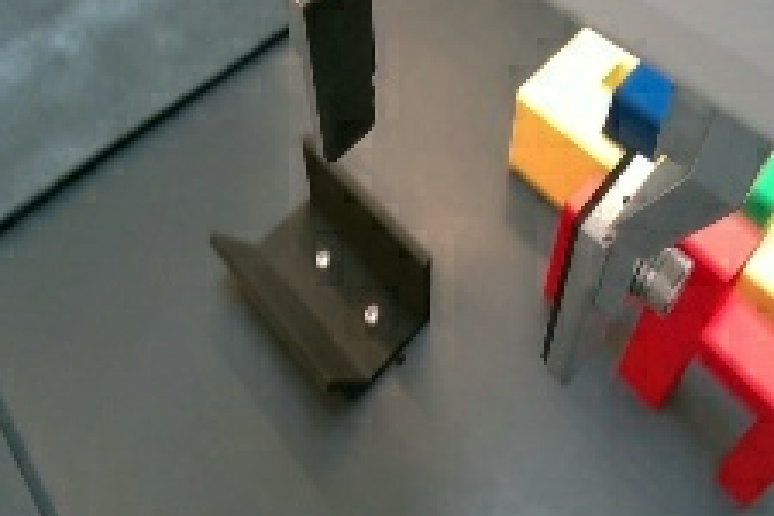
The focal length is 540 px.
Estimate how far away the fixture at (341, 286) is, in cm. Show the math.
Actual size ~ 11.9 cm
Edge pixels: (284, 224), (401, 350)
Size in the image = sqrt((401 - 284)**2 + (350 - 224)**2) = 172 px
Distance from the camera = focal length * actual size / size in the image = 540 * 11.9 / 172 = 37.4 cm
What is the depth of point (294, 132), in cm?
44.3
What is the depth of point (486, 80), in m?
0.468
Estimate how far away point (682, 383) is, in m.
0.342
